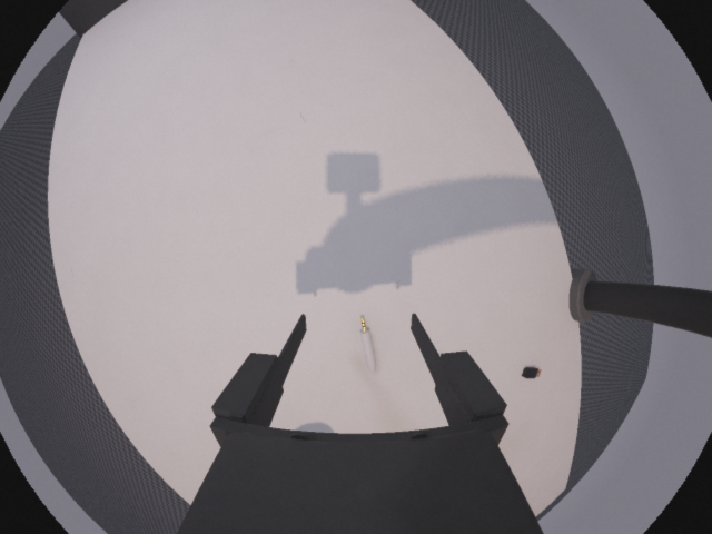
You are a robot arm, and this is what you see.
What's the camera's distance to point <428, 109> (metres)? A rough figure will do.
Around 0.24 metres.

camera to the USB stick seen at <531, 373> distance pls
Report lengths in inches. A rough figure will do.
About 10 inches.

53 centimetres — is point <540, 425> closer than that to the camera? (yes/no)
Yes

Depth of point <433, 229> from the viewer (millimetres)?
It's 239 millimetres away.

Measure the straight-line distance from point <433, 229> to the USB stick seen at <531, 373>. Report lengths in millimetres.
It's about 251 millimetres.

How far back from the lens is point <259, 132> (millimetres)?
Point <259, 132> sits about 210 millimetres away.

